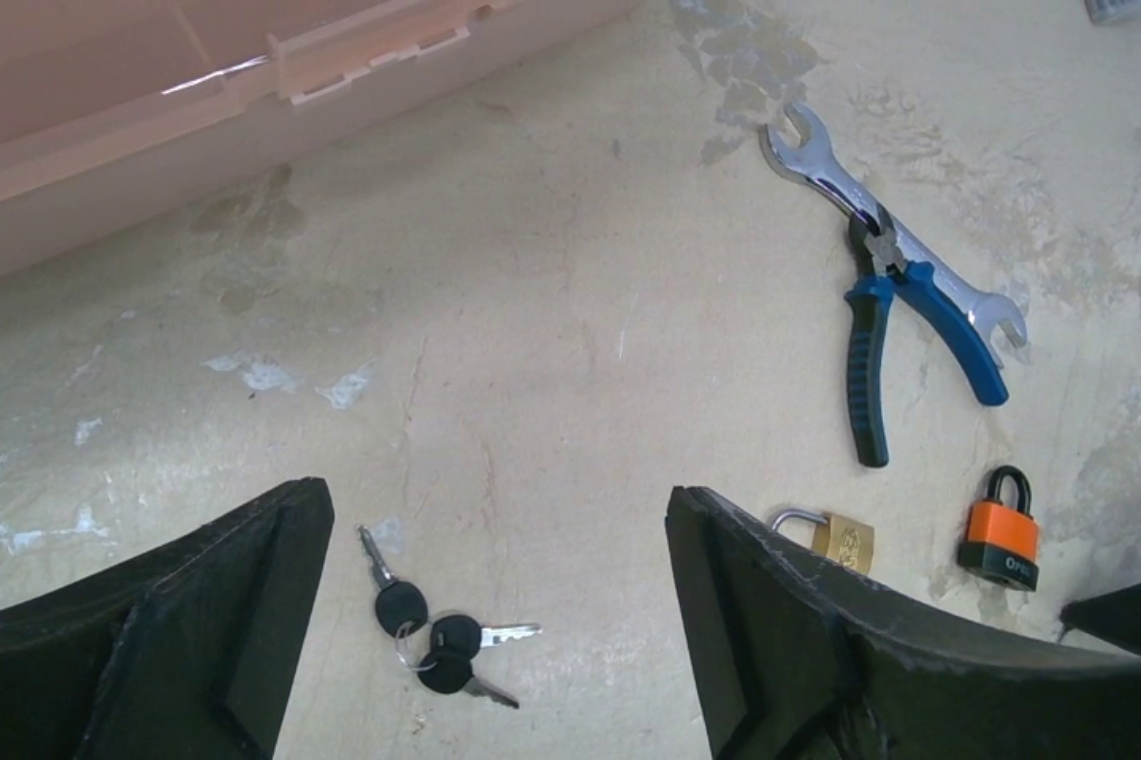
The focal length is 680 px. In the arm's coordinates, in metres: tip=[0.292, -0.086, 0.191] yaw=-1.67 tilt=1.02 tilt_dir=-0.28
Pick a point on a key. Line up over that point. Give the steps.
Key: at (398, 602)
Spot straight below the gripper: (406, 492)
Offset right in the image ≈ -0.003 m
Offset up in the image ≈ -0.050 m
Image right, in the arm's axes = (cos(yaw), sin(yaw)) = (cos(-1.67), sin(-1.67)) = (-0.099, -0.995)
Image up, in the arm's axes = (-sin(yaw), cos(yaw)) = (0.995, -0.099)
Move = offset right × image right + offset up × image up = -0.003 × (-0.099, -0.995) + (-0.050) × (0.995, -0.099) = (-0.049, 0.008) m
Target = tip + move = (0.292, -0.086) + (-0.049, 0.008) = (0.243, -0.078) m
Length of the move = √((-0.049)² + 0.008²) = 0.050 m
Lined up to begin with (within 0.02 m)? 0.050 ≥ 0.02, so no
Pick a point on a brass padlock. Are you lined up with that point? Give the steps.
Brass padlock: at (842, 537)
Spot straight below the gripper: (406, 492)
Offset right in the image ≈ 0.239 m
Offset up in the image ≈ -0.024 m
Image right, in the arm's axes = (cos(yaw), sin(yaw)) = (cos(-1.67), sin(-1.67)) = (-0.099, -0.995)
Image up, in the arm's axes = (-sin(yaw), cos(yaw)) = (0.995, -0.099)
Move = offset right × image right + offset up × image up = 0.239 × (-0.099, -0.995) + (-0.024) × (0.995, -0.099) = (-0.048, -0.235) m
Target = tip + move = (0.292, -0.086) + (-0.048, -0.235) = (0.244, -0.321) m
Length of the move = √((-0.048)² + (-0.235)²) = 0.240 m
Lined up (within 0.02 m)? 0.240 ≥ 0.02, so no
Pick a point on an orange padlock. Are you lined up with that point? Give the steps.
Orange padlock: at (995, 553)
Spot straight below the gripper: (406, 492)
Offset right in the image ≈ 0.340 m
Offset up in the image ≈ -0.035 m
Image right, in the arm's axes = (cos(yaw), sin(yaw)) = (cos(-1.67), sin(-1.67)) = (-0.099, -0.995)
Image up, in the arm's axes = (-sin(yaw), cos(yaw)) = (0.995, -0.099)
Move = offset right × image right + offset up × image up = 0.340 × (-0.099, -0.995) + (-0.035) × (0.995, -0.099) = (-0.068, -0.335) m
Target = tip + move = (0.292, -0.086) + (-0.068, -0.335) = (0.224, -0.421) m
Length of the move = √((-0.068)² + (-0.335)²) = 0.342 m
Lined up (within 0.02 m)? 0.342 ≥ 0.02, so no
